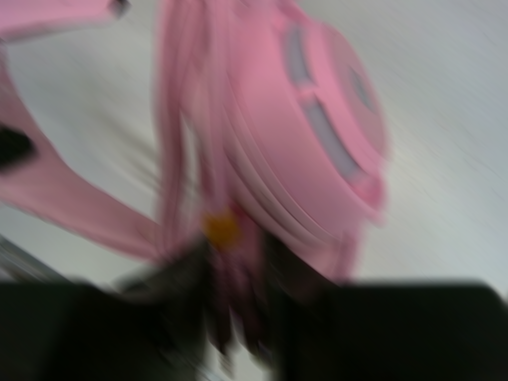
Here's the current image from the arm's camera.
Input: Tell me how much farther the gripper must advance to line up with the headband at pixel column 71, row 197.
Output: 33 mm.
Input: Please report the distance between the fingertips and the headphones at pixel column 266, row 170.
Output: It measures 55 mm.
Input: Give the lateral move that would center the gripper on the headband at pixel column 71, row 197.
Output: 103 mm left, roughly.
